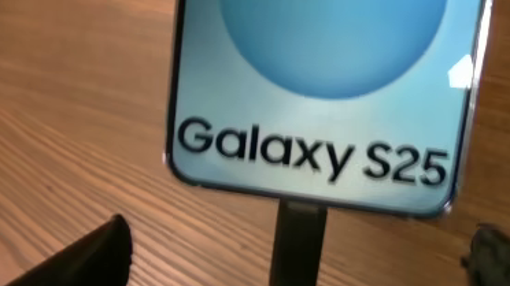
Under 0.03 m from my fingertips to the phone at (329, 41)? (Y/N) N
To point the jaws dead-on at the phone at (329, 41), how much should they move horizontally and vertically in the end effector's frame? 0.007 m right, 0.037 m up
